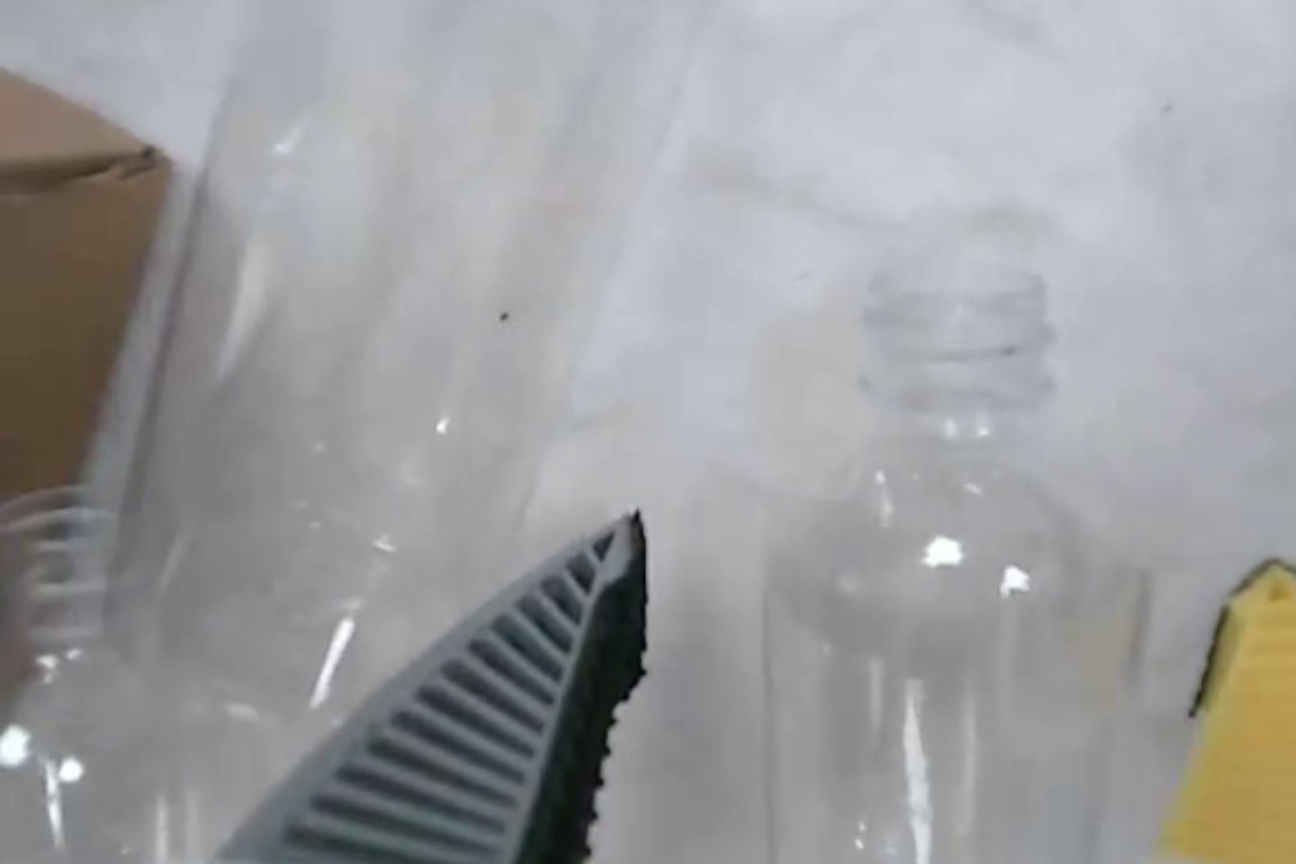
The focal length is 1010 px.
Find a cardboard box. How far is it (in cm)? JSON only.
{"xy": [82, 185], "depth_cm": 12.8}
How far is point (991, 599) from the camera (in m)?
0.14
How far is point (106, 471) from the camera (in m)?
0.16
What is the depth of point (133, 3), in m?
0.14
